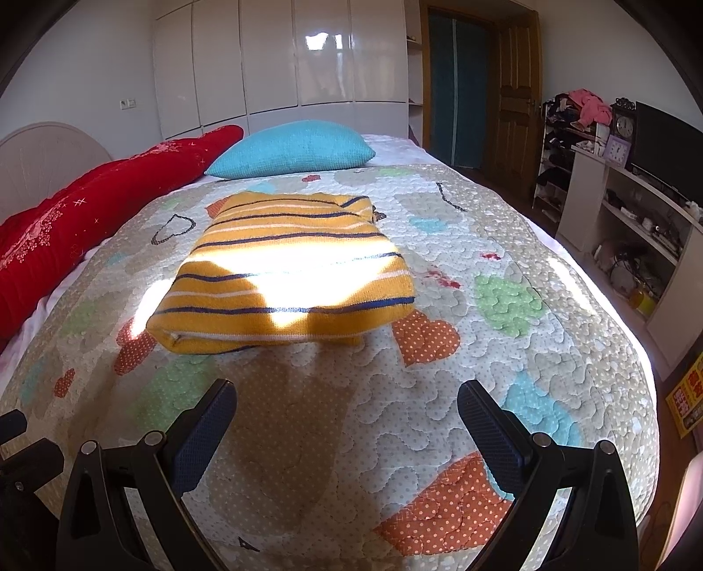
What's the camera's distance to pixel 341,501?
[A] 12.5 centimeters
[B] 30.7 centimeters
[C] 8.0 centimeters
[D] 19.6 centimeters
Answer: [A]
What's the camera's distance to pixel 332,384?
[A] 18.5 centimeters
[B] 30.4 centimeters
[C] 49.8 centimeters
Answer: [A]
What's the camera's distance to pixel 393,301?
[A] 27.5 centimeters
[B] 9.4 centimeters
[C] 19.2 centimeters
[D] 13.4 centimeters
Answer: [C]
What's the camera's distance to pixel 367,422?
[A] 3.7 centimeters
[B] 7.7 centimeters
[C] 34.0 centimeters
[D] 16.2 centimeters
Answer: [D]
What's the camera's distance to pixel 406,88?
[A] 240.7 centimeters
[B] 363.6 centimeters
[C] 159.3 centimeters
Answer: [C]
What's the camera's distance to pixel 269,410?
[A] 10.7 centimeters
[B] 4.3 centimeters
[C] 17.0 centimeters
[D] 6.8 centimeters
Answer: [C]
